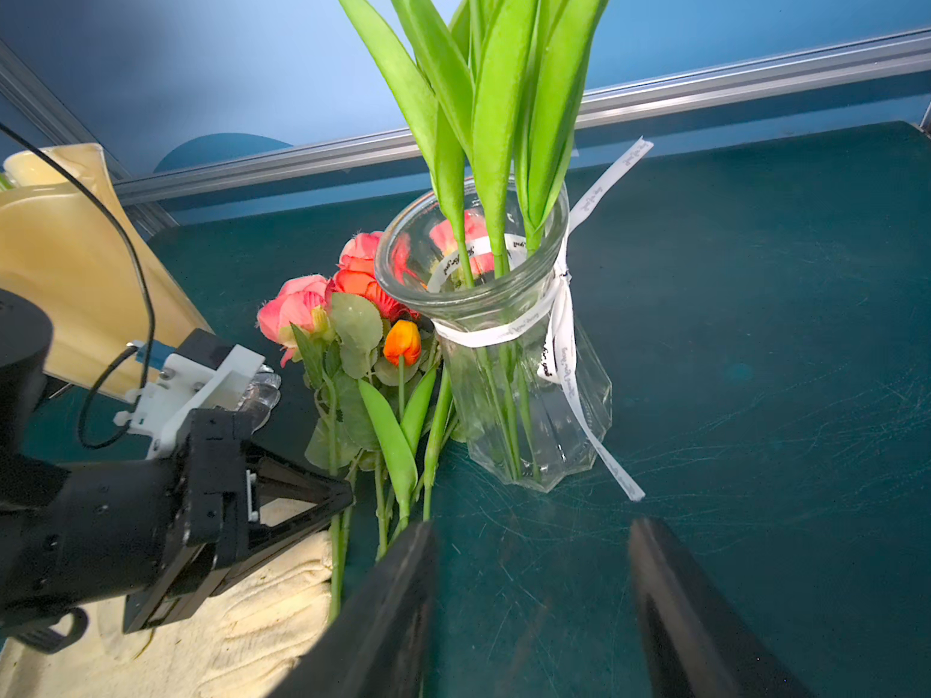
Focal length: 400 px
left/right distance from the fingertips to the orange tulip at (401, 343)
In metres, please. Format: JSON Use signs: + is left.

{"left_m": 0.116}

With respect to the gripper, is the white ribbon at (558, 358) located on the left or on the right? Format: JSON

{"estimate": "right"}

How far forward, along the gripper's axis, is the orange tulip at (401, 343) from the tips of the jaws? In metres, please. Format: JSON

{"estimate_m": 0.262}

